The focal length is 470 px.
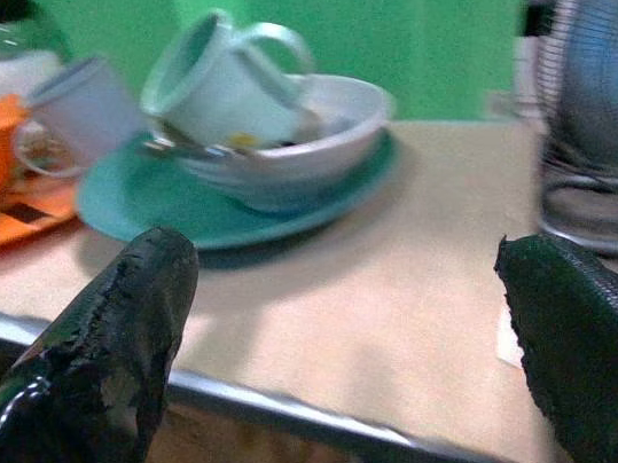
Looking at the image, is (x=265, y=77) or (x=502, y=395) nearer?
(x=502, y=395)

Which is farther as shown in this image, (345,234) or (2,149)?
(2,149)

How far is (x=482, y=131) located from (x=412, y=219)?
0.461 feet

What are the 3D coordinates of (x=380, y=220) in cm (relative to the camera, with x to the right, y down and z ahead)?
(4.5, -0.7, 29.4)

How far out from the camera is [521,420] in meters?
0.176

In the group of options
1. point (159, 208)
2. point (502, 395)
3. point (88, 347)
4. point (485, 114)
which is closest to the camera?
point (88, 347)

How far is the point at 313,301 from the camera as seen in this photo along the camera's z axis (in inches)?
9.63

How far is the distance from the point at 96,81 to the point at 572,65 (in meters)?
0.578

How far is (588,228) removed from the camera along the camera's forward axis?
2.127ft

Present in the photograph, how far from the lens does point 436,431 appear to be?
0.583ft

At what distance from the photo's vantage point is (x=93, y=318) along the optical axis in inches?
2.55

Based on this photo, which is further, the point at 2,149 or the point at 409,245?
the point at 2,149

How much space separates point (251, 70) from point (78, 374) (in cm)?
25.0

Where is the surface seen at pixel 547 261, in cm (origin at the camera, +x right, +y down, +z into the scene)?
(4.2, 0.5, 8.2)

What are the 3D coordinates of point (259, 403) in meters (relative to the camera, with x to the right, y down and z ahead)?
(-0.021, 0.074, 0.201)

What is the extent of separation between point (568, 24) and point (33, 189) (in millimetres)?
636

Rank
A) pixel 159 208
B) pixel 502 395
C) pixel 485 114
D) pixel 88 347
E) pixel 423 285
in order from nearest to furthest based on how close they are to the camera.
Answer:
pixel 88 347
pixel 502 395
pixel 423 285
pixel 159 208
pixel 485 114

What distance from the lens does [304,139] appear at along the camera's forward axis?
314 mm

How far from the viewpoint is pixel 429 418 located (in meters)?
0.182

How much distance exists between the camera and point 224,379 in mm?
213

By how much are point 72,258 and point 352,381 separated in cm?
21.1

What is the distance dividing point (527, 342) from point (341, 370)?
0.129 metres

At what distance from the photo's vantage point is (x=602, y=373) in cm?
6.7
